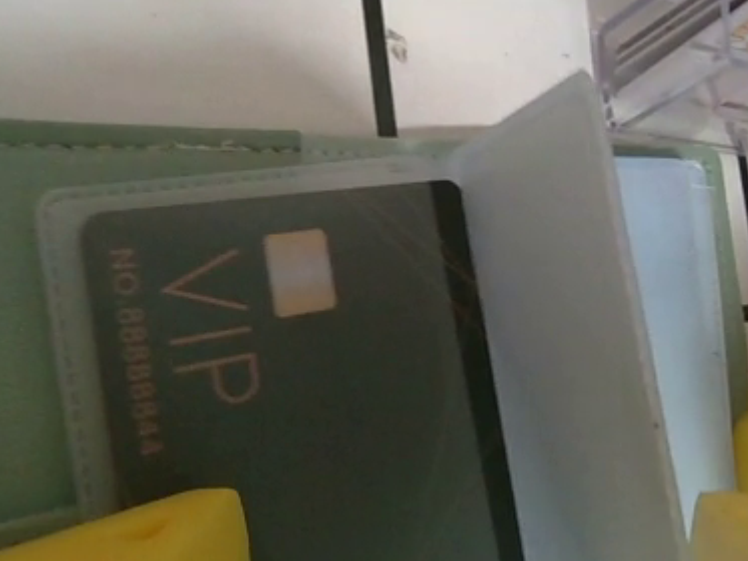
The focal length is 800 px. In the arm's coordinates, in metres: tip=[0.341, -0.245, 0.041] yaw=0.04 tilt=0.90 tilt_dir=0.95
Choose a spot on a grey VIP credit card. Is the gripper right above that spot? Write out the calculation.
Grey VIP credit card: pixel (293, 349)
Where the gripper would land: (388, 512)
Error right in the image ~ -0.014 m
Error up in the image ~ 0.022 m
Image right, in the arm's axes = (cos(yaw), sin(yaw)) = (cos(0.04), sin(0.04)) = (0.999, 0.040)
Image up, in the arm's axes = (-sin(yaw), cos(yaw)) = (-0.040, 0.999)
Move = error right * image right + error up * image up = -0.014 * (0.999, 0.040) + 0.022 * (-0.040, 0.999) = (-0.015, 0.021) m
Target = tip + move = (0.341, -0.245) + (-0.015, 0.021) = (0.326, -0.224) m
Length of the move = sqrt((-0.015)**2 + 0.021**2) = 0.026 m
Lined up (within 0.02 m)? 0.026 >= 0.02, so no
